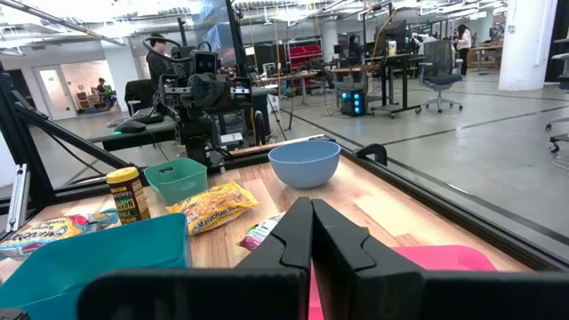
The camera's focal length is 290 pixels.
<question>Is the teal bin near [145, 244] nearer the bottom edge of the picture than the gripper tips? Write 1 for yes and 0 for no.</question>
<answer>1.</answer>
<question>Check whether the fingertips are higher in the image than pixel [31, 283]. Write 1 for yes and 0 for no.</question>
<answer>1.</answer>
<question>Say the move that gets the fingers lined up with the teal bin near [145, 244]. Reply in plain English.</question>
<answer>0.204 m left and 0.193 m down to line up with the teal bin near [145, 244].</answer>
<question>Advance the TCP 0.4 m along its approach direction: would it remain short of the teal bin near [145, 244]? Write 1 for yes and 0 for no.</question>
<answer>0</answer>
